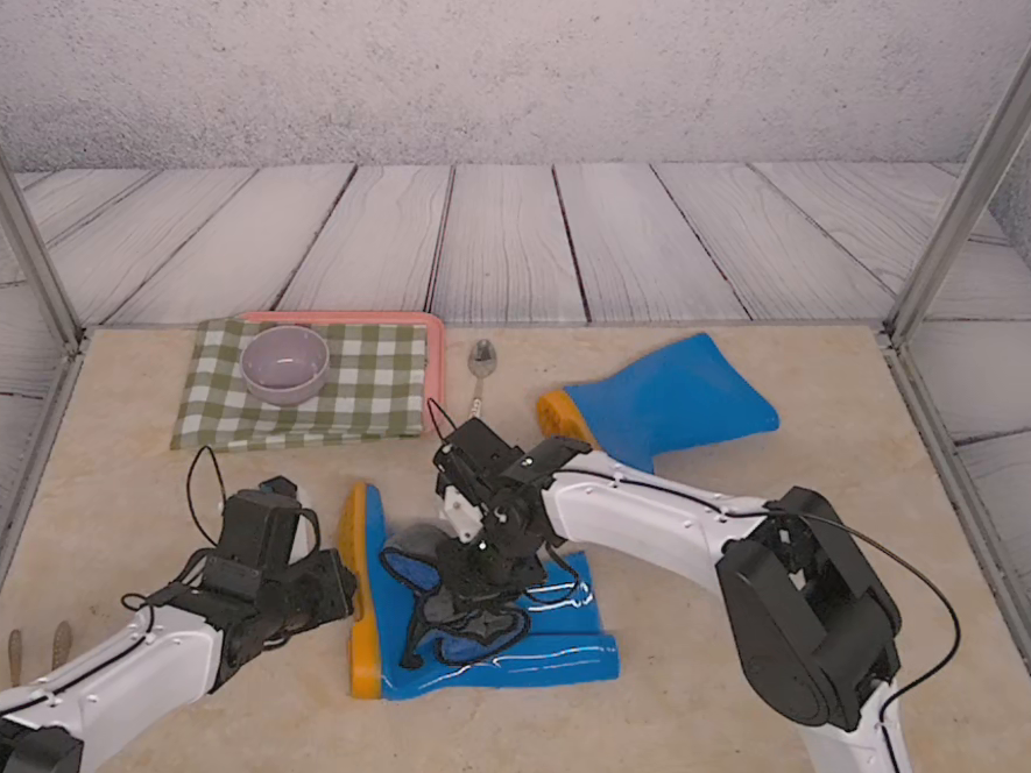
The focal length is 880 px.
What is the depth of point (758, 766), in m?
0.850
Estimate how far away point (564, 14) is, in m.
0.940
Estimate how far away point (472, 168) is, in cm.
108.3
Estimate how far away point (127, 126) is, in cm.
103.5
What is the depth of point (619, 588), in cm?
97.6
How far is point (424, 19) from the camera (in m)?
0.944
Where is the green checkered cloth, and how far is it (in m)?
(374, 388), 1.160 m
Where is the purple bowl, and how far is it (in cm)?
(286, 364), 113.9 cm
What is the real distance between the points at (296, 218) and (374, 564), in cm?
47.0
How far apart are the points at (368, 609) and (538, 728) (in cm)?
20.6
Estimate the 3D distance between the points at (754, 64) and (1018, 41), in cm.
27.8
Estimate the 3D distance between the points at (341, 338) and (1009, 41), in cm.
85.2
